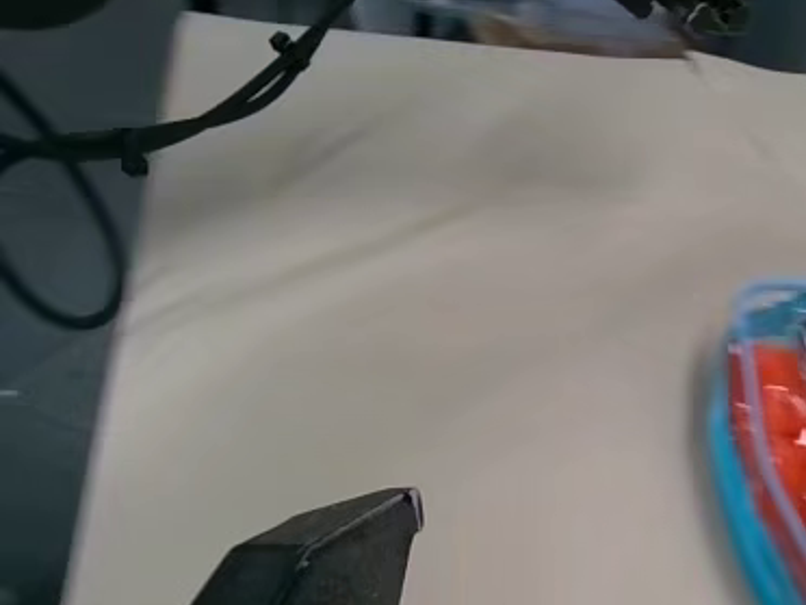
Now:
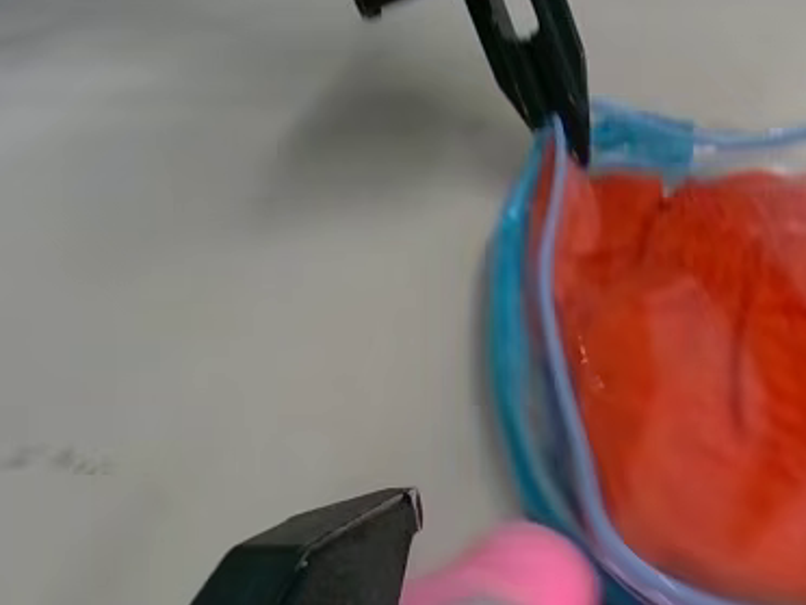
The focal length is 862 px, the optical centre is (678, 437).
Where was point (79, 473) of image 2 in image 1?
out of view
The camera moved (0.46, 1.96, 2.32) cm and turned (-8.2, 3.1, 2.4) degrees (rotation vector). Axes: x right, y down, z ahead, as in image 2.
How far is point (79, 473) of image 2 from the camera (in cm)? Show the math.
In image 1: out of view, so can't triangulate
Estimated depth ≈ 22.9 cm
